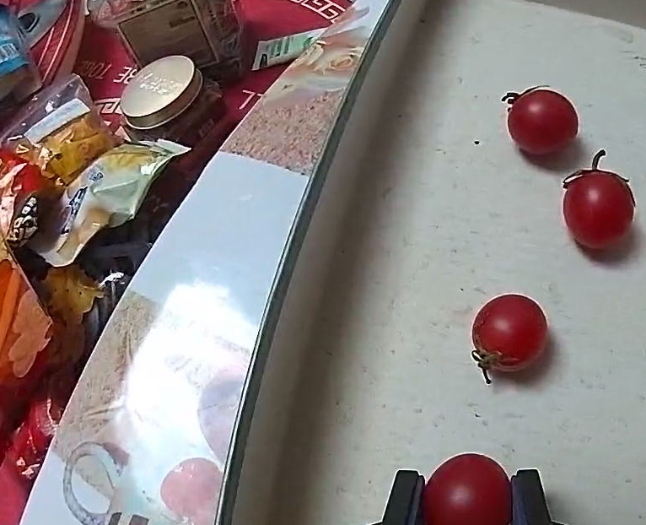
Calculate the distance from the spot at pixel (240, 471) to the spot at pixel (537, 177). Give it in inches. Looks like 5.0 inches.
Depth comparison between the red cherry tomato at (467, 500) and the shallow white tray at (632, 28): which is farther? It's the shallow white tray.
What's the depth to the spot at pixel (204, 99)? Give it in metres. 0.430 metres, roughly.
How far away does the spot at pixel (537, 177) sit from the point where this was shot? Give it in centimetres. Close to 16.1 centimetres.
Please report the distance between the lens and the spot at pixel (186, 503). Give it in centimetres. 13.9 centimetres, roughly.
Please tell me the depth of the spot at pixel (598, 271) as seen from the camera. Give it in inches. Around 5.6 inches.
